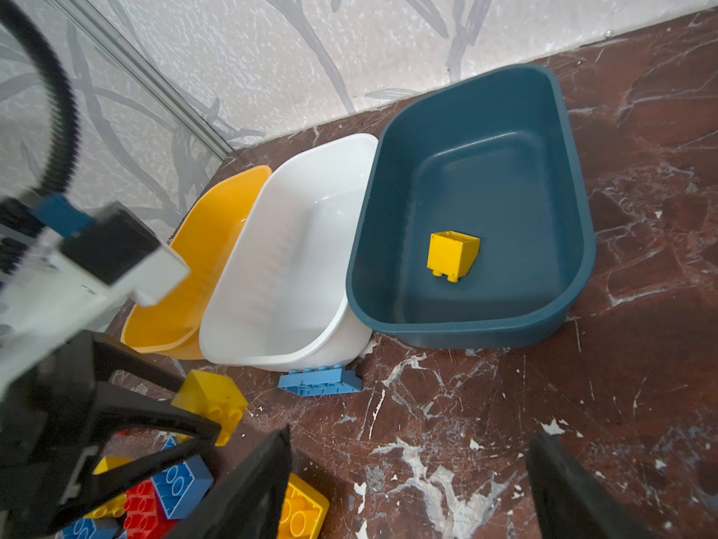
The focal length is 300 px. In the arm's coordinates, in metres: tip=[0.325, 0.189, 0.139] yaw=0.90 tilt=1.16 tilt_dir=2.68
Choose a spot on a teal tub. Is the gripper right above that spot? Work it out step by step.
Teal tub: at (474, 333)
Going straight down, the gripper lands at: (490, 478)
Gap right in the picture ≈ 0.013 m (as if seen from straight overhead; perspective puts the point's pixel left of the landing spot)
Gap up in the picture ≈ 0.064 m
Picture right, in the arm's axes = (cos(yaw), sin(yaw)) = (cos(0.90), sin(0.90)) = (0.622, 0.783)
Picture up, in the arm's axes = (-sin(yaw), cos(yaw)) = (-0.783, 0.622)
Move = gap right · picture right + gap up · picture up = 0.013 · (0.622, 0.783) + 0.064 · (-0.783, 0.622) = (-0.042, 0.050) m
New position = tip + move = (0.325, 0.189) + (-0.042, 0.050) = (0.283, 0.239) m
Distance to move = √((-0.042)² + 0.050²) = 0.065 m
Lined up (within 0.02 m)? 0.065 ≥ 0.02, so no
